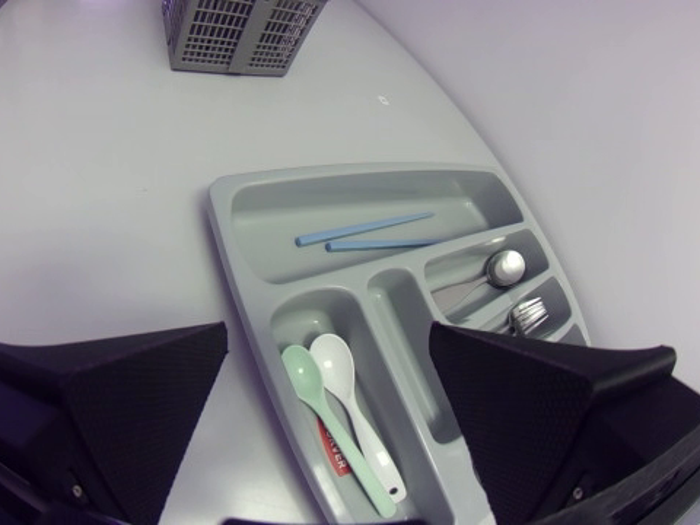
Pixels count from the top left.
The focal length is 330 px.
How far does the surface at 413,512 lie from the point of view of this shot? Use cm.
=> ~18.0 centimetres
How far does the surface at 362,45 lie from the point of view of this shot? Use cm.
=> ~55.2 centimetres
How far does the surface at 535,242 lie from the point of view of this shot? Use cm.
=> ~36.4 centimetres
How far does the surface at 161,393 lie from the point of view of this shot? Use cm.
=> ~6.1 centimetres
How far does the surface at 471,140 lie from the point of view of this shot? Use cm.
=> ~56.2 centimetres
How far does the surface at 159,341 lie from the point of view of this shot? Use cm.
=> ~6.4 centimetres
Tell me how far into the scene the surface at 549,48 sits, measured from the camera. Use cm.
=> ~44.8 centimetres
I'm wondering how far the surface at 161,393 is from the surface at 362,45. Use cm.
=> ~67.2 centimetres
